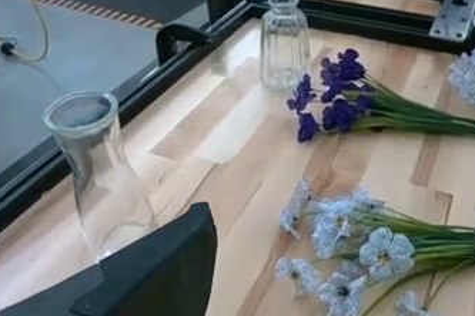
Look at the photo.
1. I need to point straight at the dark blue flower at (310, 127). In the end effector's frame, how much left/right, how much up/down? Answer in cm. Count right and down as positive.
(-0.8, 9.9)
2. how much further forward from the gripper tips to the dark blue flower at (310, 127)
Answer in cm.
38.1
